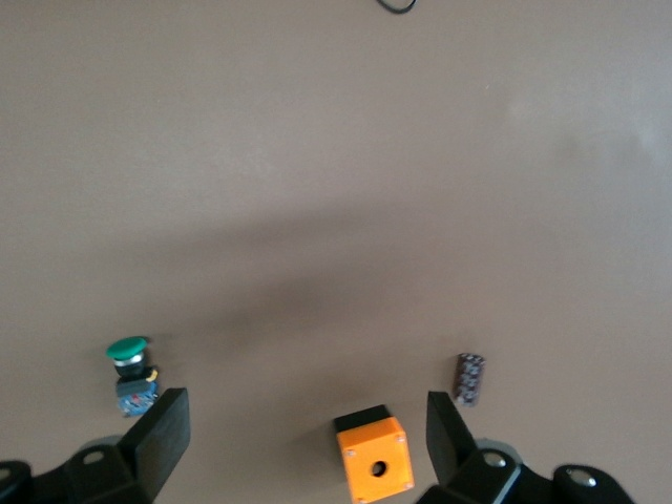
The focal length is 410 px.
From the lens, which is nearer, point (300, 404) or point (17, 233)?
point (17, 233)

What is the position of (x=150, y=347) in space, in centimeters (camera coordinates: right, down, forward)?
(-21.0, 10.4, 45.2)

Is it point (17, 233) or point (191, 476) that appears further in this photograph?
point (191, 476)

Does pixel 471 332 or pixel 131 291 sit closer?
pixel 131 291

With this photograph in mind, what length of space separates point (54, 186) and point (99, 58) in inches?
5.34

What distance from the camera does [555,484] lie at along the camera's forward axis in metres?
0.099

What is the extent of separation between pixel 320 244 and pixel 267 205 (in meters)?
0.076

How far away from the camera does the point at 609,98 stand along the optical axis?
52.4cm

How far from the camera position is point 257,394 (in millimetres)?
487

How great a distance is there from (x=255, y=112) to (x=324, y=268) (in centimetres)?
18.9

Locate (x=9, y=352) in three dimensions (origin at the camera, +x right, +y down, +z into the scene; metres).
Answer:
(-0.345, 0.103, 0.422)

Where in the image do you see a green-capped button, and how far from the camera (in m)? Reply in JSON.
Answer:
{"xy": [130, 368], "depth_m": 0.422}

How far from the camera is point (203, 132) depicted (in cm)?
42.9

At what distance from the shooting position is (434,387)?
21.15 inches

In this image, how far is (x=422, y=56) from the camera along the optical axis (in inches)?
18.30

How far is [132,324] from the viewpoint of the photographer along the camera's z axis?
1.457 ft

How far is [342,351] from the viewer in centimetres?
50.1

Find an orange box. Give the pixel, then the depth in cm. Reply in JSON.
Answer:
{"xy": [375, 460], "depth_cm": 46.2}

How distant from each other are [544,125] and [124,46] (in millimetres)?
488
